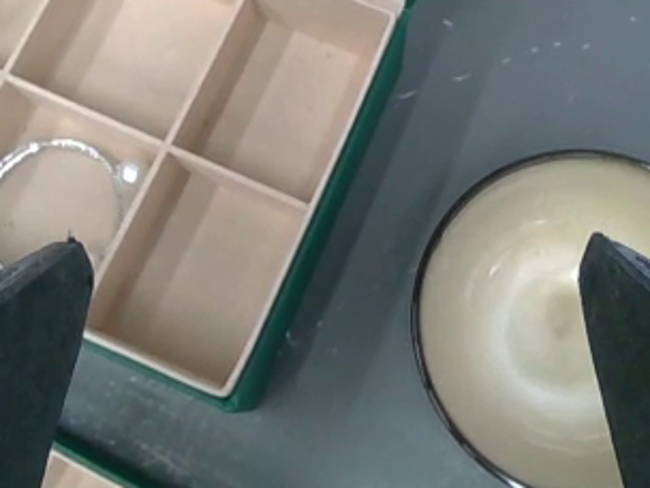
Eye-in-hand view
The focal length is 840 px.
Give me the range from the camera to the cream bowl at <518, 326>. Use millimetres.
around 357 mm
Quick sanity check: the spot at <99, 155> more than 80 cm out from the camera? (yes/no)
no
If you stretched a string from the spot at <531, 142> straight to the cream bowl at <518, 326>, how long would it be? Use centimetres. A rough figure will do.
around 9 cm
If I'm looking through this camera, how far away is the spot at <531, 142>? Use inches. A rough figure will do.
around 15 in
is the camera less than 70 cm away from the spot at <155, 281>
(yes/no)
yes
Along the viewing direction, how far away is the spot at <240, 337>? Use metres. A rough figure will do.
around 0.37 m
